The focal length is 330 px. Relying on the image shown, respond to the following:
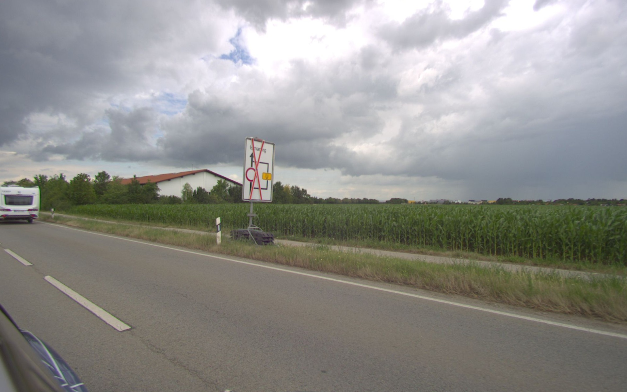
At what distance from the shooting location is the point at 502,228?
1133 centimetres

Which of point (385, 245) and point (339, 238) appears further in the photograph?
point (339, 238)

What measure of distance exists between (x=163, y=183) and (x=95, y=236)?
209 ft

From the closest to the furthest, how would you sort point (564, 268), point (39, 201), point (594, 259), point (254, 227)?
1. point (564, 268)
2. point (594, 259)
3. point (254, 227)
4. point (39, 201)

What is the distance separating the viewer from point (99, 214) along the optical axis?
38.6 meters

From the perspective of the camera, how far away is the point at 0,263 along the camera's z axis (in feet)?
26.4

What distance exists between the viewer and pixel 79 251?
10.5 metres

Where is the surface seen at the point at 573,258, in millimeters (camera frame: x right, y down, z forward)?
(8534, 1983, 10476)

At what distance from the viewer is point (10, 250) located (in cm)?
1048

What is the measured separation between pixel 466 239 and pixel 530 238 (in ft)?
6.65

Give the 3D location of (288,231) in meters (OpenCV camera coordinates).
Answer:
(-1.14, 1.93, 17.95)

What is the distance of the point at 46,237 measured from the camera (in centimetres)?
1516

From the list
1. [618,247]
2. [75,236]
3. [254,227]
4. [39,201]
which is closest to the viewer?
[618,247]

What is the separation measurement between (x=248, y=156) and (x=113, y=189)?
200 feet

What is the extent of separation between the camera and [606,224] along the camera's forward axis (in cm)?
962

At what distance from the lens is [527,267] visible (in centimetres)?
936

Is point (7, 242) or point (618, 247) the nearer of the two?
point (618, 247)

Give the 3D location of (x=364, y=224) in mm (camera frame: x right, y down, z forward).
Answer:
(2554, 1305, 14835)

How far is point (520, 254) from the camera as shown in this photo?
11090 mm

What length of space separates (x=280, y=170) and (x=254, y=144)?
120 cm

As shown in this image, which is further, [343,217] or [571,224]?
[343,217]

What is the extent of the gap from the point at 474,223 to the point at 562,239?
9.14 feet

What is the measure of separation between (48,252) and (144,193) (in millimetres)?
60291
